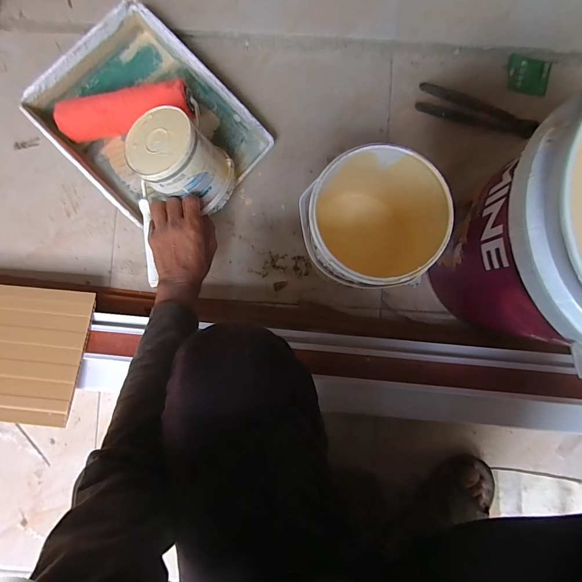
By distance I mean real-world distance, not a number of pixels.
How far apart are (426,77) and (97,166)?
623 mm

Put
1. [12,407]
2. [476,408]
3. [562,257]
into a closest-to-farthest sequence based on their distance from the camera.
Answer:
[562,257]
[12,407]
[476,408]

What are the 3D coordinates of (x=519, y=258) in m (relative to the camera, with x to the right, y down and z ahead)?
(0.220, -0.031, 0.320)

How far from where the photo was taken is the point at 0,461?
58.4 centimetres

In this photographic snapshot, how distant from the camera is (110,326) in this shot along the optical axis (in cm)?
54.4

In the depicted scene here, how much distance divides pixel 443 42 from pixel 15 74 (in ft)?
2.645

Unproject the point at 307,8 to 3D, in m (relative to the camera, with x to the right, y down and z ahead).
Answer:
(0.031, -0.526, 0.617)

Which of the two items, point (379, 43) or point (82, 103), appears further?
point (379, 43)

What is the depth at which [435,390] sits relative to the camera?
56.2 cm

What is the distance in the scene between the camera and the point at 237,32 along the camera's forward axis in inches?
24.38

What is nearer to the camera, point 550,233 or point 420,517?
point 550,233

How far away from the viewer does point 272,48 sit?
24.46 inches

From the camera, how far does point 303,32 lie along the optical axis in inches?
24.36

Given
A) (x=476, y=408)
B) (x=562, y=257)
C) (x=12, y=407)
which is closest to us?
(x=562, y=257)

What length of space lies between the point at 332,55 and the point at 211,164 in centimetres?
34.8

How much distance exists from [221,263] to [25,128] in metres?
0.449

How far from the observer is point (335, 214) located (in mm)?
589

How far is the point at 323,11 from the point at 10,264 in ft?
2.419

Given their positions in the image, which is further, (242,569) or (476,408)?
(476,408)

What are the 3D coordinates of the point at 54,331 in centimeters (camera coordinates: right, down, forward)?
(-37.3, 6.4, 52.2)

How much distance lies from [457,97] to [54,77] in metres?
0.701

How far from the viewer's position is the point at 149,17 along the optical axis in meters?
0.565

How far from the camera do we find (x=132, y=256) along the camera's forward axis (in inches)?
23.66
